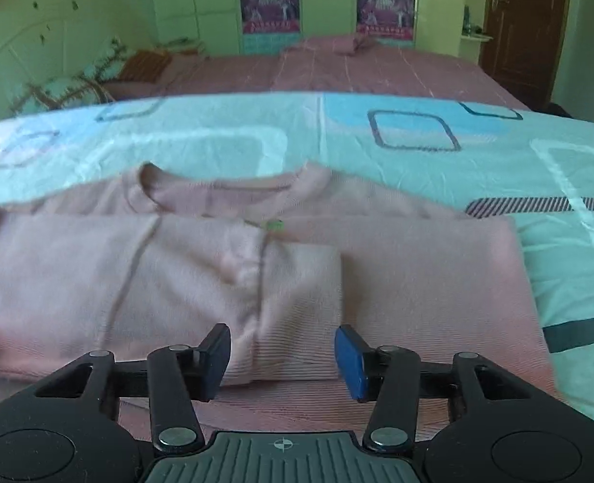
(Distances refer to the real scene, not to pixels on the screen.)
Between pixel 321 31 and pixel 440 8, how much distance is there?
82.2 centimetres

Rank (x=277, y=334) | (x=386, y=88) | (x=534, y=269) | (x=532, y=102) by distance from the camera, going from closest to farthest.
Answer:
(x=277, y=334)
(x=534, y=269)
(x=386, y=88)
(x=532, y=102)

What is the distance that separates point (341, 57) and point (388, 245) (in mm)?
1454

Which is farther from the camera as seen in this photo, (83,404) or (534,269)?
(534,269)

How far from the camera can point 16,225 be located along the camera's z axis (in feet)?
0.955

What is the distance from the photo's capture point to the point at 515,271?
237mm

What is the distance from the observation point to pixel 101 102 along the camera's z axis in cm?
111.1

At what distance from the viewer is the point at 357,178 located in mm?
320

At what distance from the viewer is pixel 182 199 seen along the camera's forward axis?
0.305m

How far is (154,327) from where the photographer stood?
0.654ft

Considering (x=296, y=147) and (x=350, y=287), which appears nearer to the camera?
(x=350, y=287)

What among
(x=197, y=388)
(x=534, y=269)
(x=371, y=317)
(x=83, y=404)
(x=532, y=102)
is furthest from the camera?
(x=532, y=102)

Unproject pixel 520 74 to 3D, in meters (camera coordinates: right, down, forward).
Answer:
(1.979, -1.464, 2.466)

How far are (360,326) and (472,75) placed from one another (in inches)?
60.03

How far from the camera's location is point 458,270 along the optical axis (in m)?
0.241

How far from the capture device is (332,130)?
0.405 metres

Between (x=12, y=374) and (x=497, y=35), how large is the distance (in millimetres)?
3321

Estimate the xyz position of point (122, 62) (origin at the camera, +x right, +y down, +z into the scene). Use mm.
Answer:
(-832, -869, 1430)

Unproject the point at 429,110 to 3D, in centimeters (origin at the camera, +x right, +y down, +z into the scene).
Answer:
(18.7, -18.4, 45.9)

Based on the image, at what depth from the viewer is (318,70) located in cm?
130.8

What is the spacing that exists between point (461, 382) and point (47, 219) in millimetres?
367

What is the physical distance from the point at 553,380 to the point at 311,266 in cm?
17.6

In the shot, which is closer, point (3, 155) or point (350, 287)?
point (350, 287)
